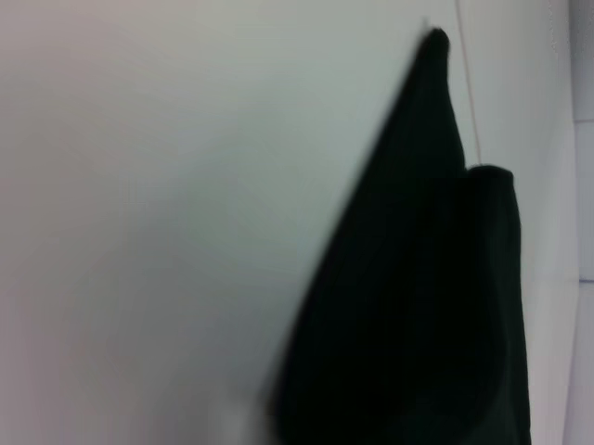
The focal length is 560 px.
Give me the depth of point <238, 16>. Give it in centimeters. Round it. That's 14 centimeters.
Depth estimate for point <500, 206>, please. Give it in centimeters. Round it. 28 centimeters from the camera.
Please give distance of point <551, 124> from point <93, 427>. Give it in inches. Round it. The distance is about 27 inches.
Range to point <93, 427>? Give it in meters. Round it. Maybe 0.11 meters.
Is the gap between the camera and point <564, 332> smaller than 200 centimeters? yes
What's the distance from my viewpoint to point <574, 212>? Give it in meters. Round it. I'd estimate 1.00 meters.
